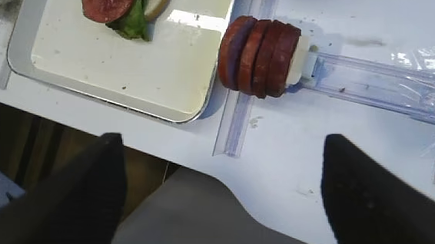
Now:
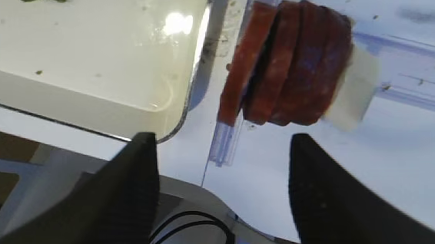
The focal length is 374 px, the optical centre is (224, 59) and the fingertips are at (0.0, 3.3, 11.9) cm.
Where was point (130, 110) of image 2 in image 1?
[174, 111]
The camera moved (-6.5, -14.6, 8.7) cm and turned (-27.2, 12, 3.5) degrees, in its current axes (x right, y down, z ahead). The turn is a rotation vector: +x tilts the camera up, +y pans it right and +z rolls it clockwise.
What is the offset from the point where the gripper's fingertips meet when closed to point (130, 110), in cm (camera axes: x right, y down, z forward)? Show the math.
Match in image 1: (174, 111)
Lens distortion: small
Without the rotation = (174, 111) rotated by (27.2, -12, -3.5) degrees = (82, -69)
Shift in y = -69 - 110 = -179 px
Pixels from centre = -69 - 59 = -128 px
Depth = (focal length * move down - pixels from centre * move ahead) / shift = (374 * (-14.6) - (-128) * 8.7) / (-179) = (-5460.4 - (-1113.6)) / (-179) = -4346.8 / (-179) = 24.3 cm
Right of the camera = (x - centre x) * depth / focal length = (130 - 224) * 24.3 / 374 = -6.1 cm
Down from the camera = (y - centre y) * depth / focal length = (110 - 59) * 24.3 / 374 = 3.3 cm
From the fingertips = (right, down, depth) - fingertips = (-6.1, 3.3, 24.3) - (0.0, 3.3, 11.9) = (-6.1, 0.0, 12.4) cm
Between the fingers? no
